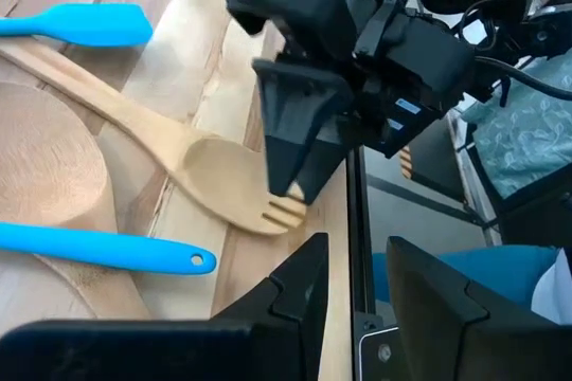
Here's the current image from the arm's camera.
Input: To put the wooden spoon seen at <36, 159> where the wooden fork seen at <200, 168> is, should it go right or left in the photo?
A: left
B: right
Output: B: right
Input: Does pushing the gripper 4 cm ahead make its fingertips overshoot the wooden spoon seen at <36, 159>?
A: Yes
B: No
Output: B: No
Input: Down or up — which way should the gripper shift in the frame to approach the wooden spoon seen at <36, 159>?
A: up
B: down
Output: A: up
Input: Would moving the gripper ahead by 7.2 cm leave its fingertips short of the wooden fork seen at <200, 168>?
A: No
B: Yes
Output: B: Yes
